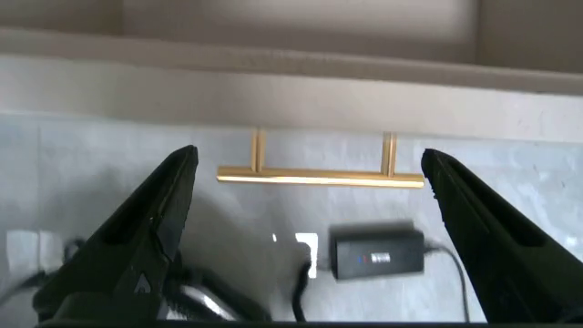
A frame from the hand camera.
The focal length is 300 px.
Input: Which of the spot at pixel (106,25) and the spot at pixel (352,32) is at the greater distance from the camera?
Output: The spot at pixel (352,32)
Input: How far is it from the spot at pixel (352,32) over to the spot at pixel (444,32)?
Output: 90 mm
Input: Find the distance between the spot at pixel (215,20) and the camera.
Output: 267 mm
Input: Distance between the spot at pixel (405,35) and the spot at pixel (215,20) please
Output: 178 mm
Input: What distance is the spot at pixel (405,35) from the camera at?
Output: 283 mm
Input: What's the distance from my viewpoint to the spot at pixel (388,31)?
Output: 281 mm
